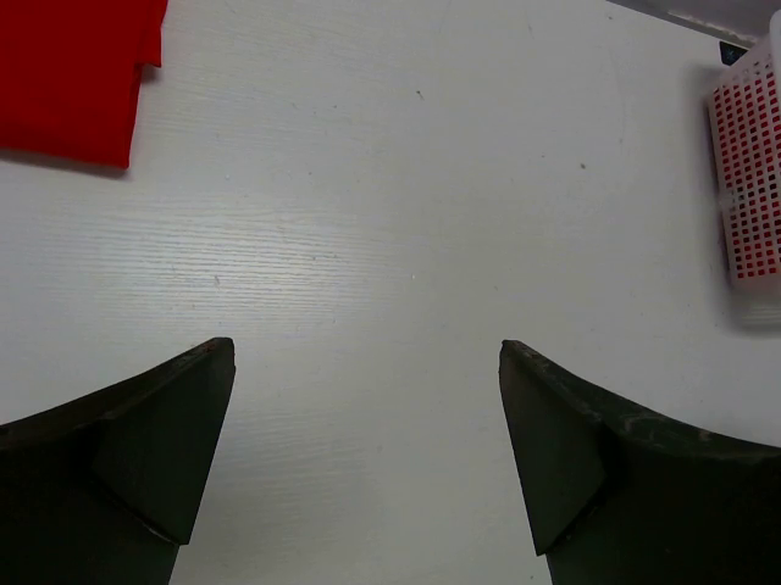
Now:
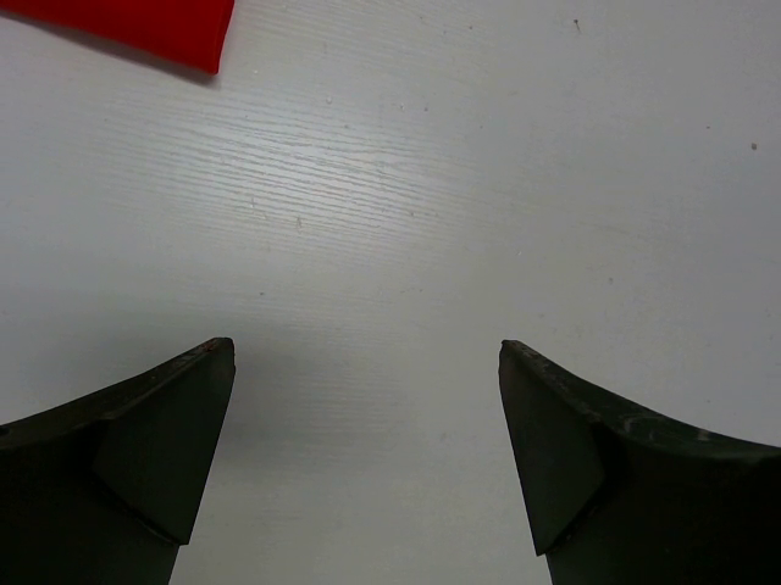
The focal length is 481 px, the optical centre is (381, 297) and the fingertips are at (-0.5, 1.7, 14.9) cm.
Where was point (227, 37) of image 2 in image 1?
[134, 137]
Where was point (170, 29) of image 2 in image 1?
[83, 137]
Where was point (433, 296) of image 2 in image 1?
[346, 324]
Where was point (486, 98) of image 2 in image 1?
[358, 157]
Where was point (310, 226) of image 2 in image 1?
[227, 281]
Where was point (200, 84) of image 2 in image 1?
[115, 179]
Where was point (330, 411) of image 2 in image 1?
[270, 442]
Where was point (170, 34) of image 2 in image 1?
[83, 141]
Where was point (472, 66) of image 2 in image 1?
[342, 135]
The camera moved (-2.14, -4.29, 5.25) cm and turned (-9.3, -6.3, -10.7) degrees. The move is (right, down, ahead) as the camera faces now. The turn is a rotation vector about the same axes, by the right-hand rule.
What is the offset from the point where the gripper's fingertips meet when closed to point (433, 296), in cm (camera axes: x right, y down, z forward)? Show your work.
Match in image 1: (346, 324)
Lens distortion: small
Corrected for the turn = (346, 324) rotated by (9.3, 6.3, 10.7) degrees = (402, 244)
Disparity in y = 244 - 296 = -52 px
Pixels from centre = 244 - 297 = -53 px
Depth = (focal length × move down - pixels from centre × move ahead) / disparity = (481 × (-4.29) - (-53) × 5.25) / (-52) = (-2063.49 - (-278.25)) / (-52) = -1785.24 / (-52) = 34.3 cm
Right of the camera = (x - centre x) × depth / focal length = (433 - 381) × 34.3 / 481 = 3.7 cm
Down from the camera = (y - centre y) × depth / focal length = (296 - 297) × 34.3 / 481 = -0.1 cm
Offset = (right, down, depth) - fingertips = (3.7, -0.1, 34.3) - (-0.5, 1.7, 14.9) = (4.2, -1.8, 19.4) cm
Between the fingers? no
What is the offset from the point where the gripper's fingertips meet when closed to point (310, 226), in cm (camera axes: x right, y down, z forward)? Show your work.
Match in image 1: (227, 281)
Lens distortion: small
Corrected for the turn = (227, 281) rotated by (9.3, 6.3, 10.7) degrees = (293, 180)
Disparity in y = 180 - 226 = -46 px
Pixels from centre = 180 - 297 = -117 px
Depth = (focal length × move down - pixels from centre × move ahead) / disparity = (481 × (-4.29) - (-117) × 5.25) / (-46) = (-2063.49 - (-614.25)) / (-46) = -1449.24 / (-46) = 31.5 cm
Right of the camera = (x - centre x) × depth / focal length = (310 - 381) × 31.5 / 481 = -4.6 cm
Down from the camera = (y - centre y) × depth / focal length = (226 - 297) × 31.5 / 481 = -4.6 cm
Offset = (right, down, depth) - fingertips = (-4.6, -4.6, 31.5) - (-0.5, 1.7, 14.9) = (-4.1, -6.3, 16.6) cm
Between the fingers? no
